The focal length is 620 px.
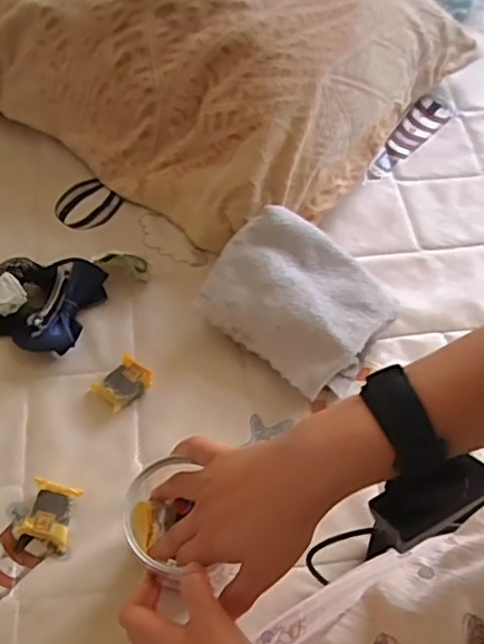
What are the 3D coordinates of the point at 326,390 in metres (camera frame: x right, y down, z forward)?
(0.078, 0.067, 0.589)

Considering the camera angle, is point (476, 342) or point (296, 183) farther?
point (296, 183)

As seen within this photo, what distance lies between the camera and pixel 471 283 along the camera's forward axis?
68.7 centimetres

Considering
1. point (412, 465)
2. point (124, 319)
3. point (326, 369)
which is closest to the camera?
point (412, 465)

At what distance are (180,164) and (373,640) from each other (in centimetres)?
49.1

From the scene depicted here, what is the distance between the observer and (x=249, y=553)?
355 mm

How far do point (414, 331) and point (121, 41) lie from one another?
1.376ft

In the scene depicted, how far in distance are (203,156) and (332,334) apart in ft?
0.757

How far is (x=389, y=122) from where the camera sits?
76.1 centimetres

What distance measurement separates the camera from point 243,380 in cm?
59.7

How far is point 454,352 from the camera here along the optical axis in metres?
0.356

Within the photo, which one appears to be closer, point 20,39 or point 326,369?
point 326,369

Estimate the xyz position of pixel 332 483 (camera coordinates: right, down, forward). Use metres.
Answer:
(0.049, 0.089, 0.336)

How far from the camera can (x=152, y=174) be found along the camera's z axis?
0.692 meters

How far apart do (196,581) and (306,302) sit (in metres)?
0.296

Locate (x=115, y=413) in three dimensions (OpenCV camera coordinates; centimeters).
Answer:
(-11.8, 8.7, 56.5)

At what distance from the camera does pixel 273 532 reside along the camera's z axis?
0.347m

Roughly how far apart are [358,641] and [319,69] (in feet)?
1.733

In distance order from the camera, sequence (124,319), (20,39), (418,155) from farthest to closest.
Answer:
1. (418,155)
2. (20,39)
3. (124,319)

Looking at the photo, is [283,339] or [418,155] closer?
[283,339]

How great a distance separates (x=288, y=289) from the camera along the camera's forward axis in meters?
0.588

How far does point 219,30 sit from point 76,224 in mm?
239

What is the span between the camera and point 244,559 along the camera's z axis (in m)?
0.357
